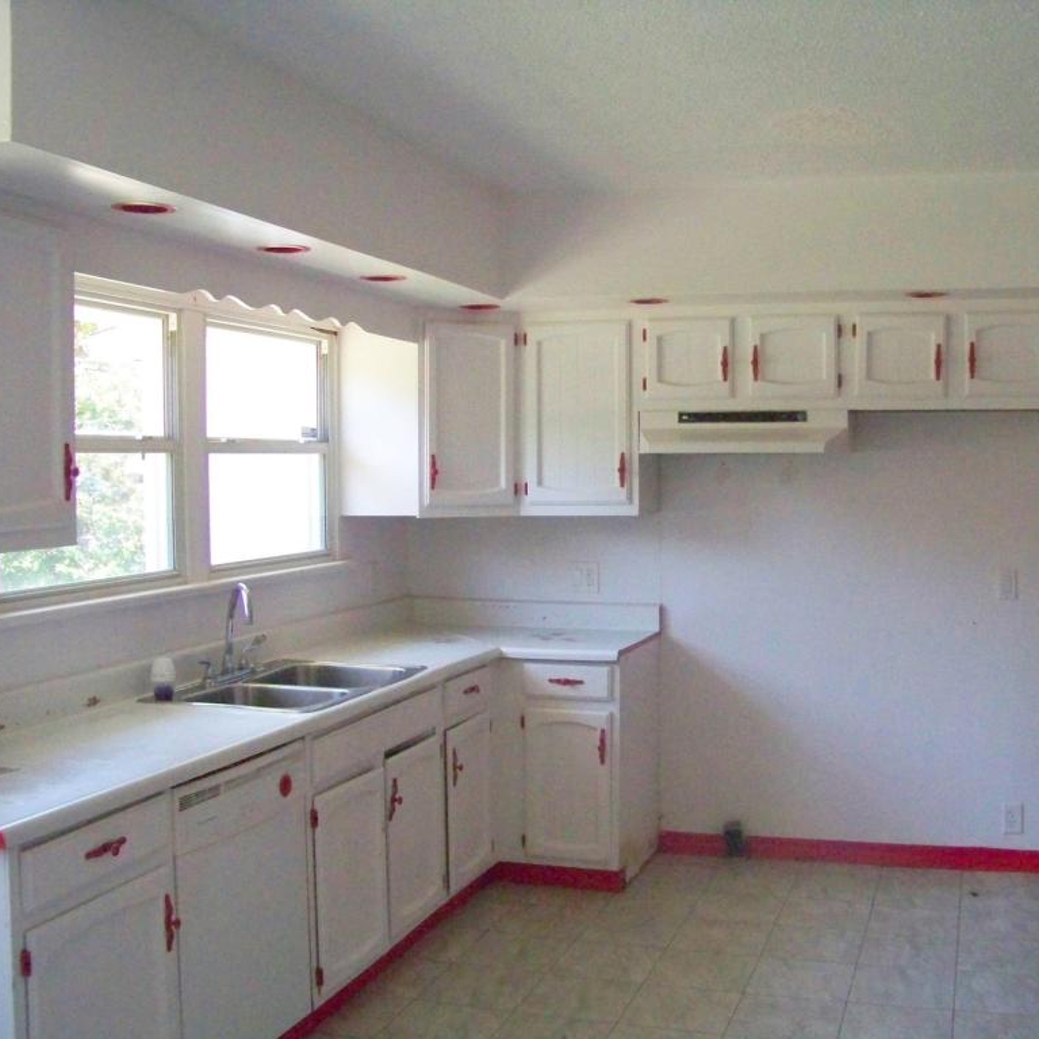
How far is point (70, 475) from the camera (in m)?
2.95
